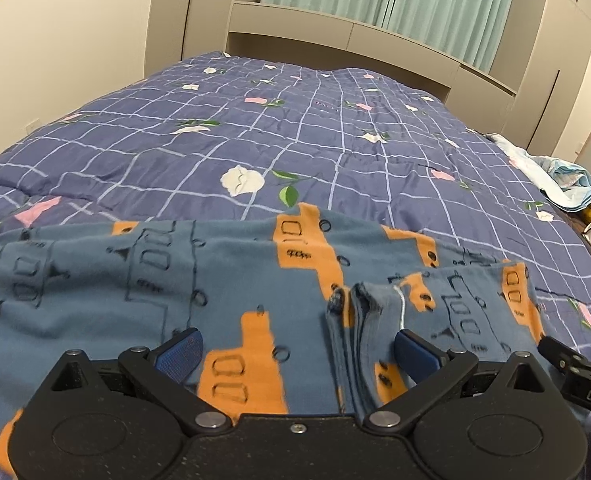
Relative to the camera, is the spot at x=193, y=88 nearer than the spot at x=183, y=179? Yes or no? no
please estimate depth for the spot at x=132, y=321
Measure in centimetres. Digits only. 13.6
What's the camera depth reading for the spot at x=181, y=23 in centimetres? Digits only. 133.0
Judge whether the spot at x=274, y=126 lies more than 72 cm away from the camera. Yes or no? no
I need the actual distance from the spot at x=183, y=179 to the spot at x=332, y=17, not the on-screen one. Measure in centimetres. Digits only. 161.9
